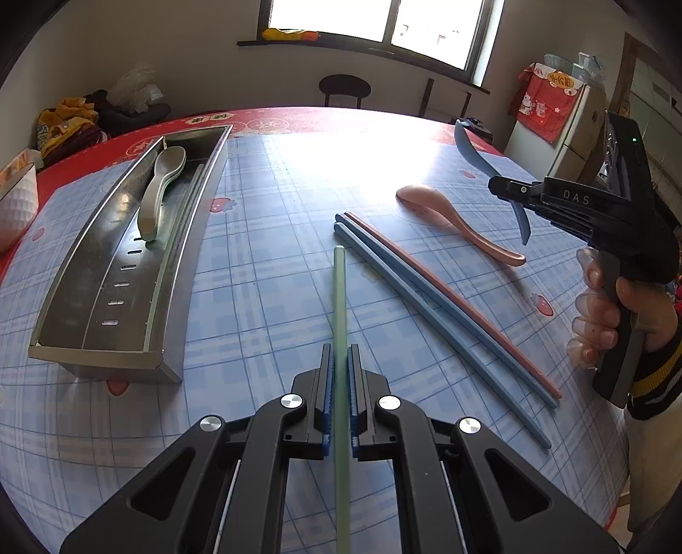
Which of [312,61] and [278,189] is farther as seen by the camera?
[312,61]

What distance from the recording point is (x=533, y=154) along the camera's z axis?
1.268 m

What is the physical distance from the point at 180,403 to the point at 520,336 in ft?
0.730

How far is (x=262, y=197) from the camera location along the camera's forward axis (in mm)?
221

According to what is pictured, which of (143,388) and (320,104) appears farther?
(320,104)

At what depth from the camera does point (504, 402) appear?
4.91 inches

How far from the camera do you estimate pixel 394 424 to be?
70 millimetres

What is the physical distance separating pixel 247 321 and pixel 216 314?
2.0 centimetres

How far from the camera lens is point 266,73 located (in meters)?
0.864

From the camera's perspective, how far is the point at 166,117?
0.814 meters

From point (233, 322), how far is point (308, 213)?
115mm

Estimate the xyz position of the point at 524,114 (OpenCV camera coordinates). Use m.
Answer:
(1.298, -1.187, 1.201)

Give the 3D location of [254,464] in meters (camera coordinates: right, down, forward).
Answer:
(-0.020, 0.043, 0.049)

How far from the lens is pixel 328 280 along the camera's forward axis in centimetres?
16.9

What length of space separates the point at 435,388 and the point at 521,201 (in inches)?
6.50

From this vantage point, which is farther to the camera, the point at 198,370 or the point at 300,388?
the point at 198,370

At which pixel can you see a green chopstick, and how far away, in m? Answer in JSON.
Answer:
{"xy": [339, 298], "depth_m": 0.152}

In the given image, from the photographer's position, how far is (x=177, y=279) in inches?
4.19
